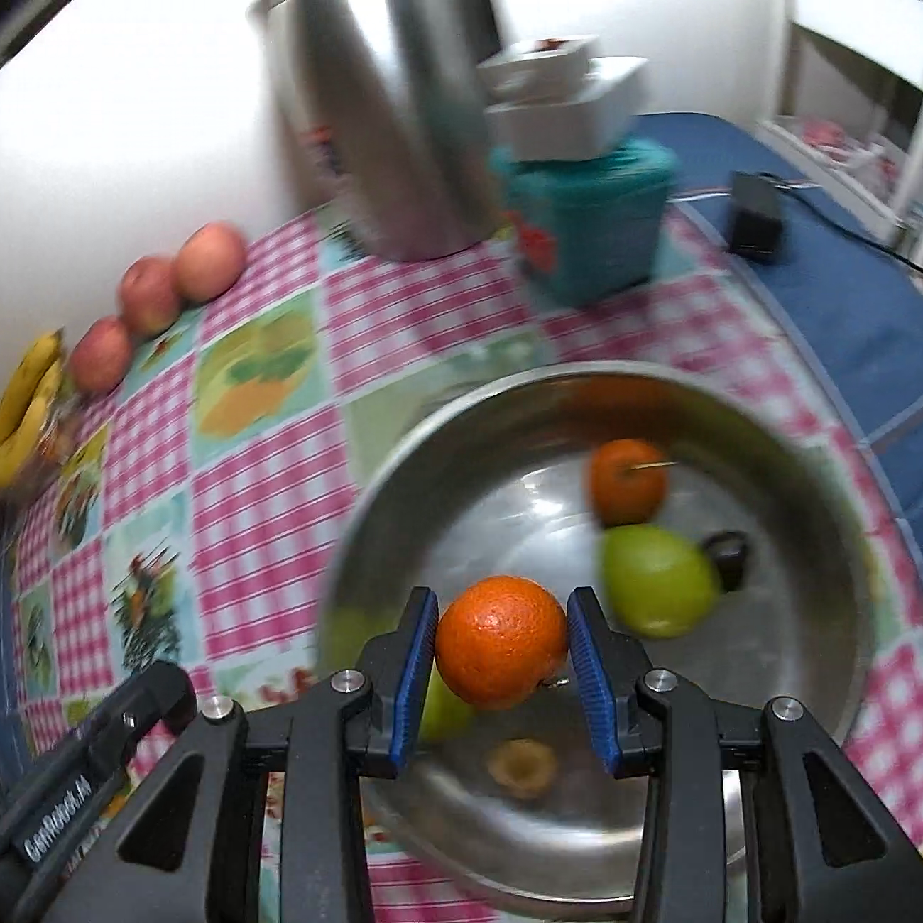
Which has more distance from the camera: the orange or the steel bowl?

the steel bowl

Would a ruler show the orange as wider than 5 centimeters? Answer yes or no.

no

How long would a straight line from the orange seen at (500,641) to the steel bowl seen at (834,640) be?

about 15 centimeters

